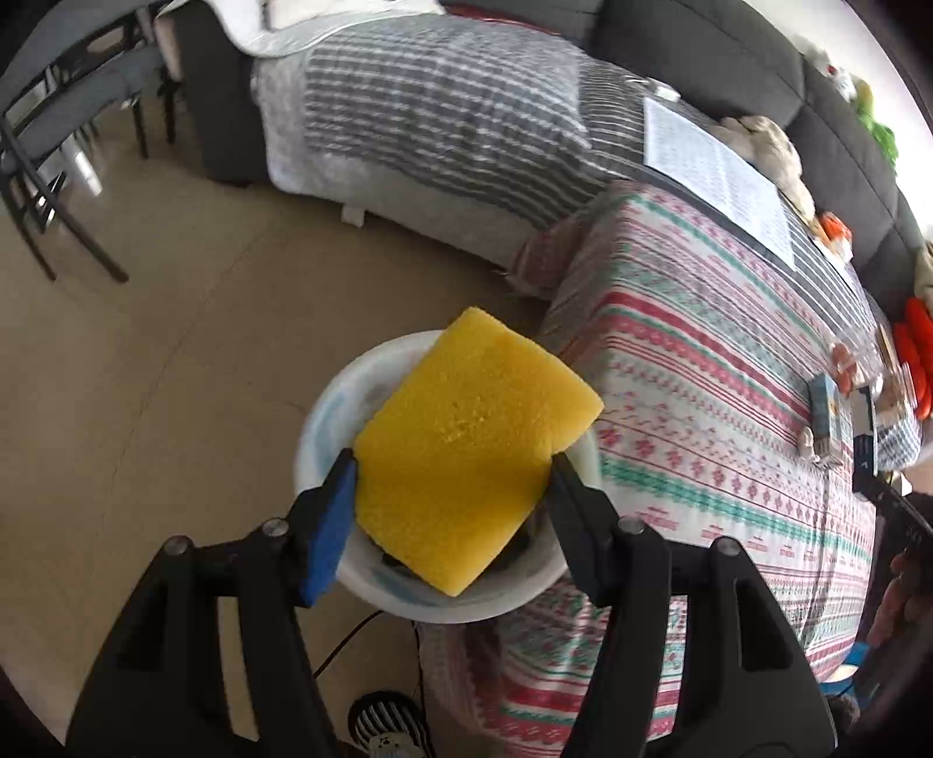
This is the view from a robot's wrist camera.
### Not the length, the width: how wide is the yellow sponge?
~0.060 m

### Which is nearer to us in this shot, the white bin or the grey striped blanket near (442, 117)?
The white bin

### Of the yellow sponge and the striped cloth, which sits deeper in the scene?
The striped cloth

